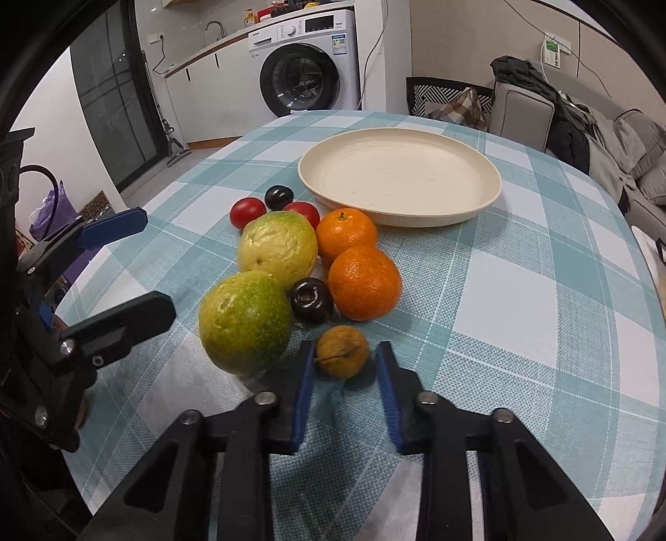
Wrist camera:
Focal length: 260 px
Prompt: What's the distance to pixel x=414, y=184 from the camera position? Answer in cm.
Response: approximately 23 cm

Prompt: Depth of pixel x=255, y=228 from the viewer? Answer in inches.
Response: approximately 5 in

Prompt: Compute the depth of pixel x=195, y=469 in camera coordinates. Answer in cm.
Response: approximately 5 cm

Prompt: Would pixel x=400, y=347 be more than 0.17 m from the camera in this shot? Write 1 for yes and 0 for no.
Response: 0

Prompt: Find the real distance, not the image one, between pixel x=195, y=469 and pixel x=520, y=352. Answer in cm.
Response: approximately 16 cm

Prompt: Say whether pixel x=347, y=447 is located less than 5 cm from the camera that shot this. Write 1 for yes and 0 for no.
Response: 0

